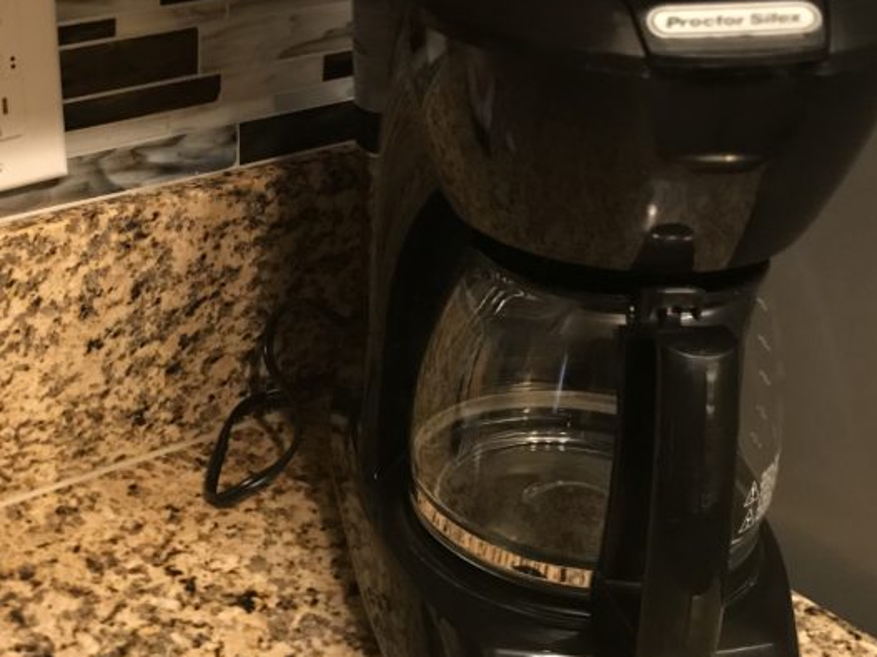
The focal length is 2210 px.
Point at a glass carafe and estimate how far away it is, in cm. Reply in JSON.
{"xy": [564, 421], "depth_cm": 83.5}
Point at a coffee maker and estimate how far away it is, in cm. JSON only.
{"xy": [591, 318], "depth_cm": 79.0}
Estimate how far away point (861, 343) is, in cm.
84.2
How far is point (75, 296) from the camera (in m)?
0.91
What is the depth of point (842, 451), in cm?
86.2
